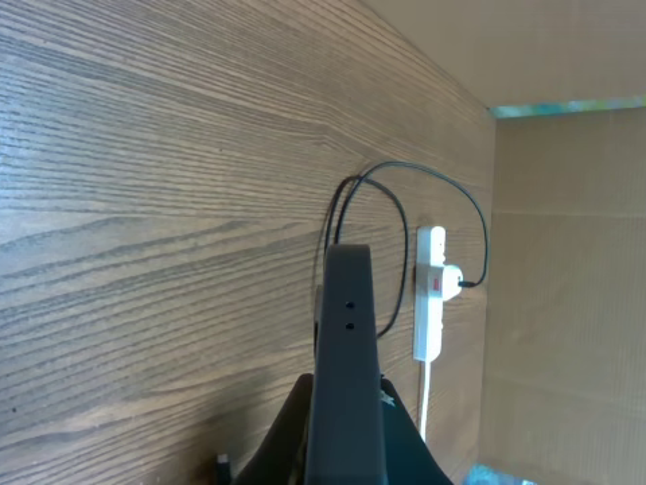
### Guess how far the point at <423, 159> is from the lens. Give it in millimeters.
Maybe 661 millimeters.

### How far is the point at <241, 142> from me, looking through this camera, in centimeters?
Close to 36.6 centimeters.

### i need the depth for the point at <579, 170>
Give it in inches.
Its depth is about 34.0 inches.

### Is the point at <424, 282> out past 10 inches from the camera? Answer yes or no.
yes

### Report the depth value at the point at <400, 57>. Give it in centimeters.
Looks like 58.3 centimeters.

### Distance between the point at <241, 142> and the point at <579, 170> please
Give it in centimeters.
78.0 centimeters or so.

